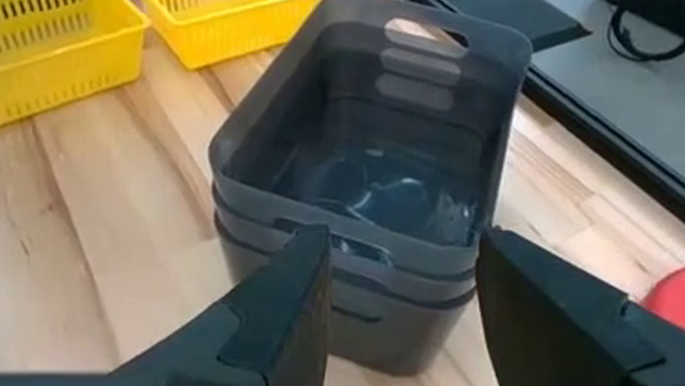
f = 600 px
Which side of the fingers is the basket near (216, 30) on, and how far over? Roughly is fine.
Left: 5in
Give me the range from the camera to the basket near (216, 30). Roughly is fine.
20in
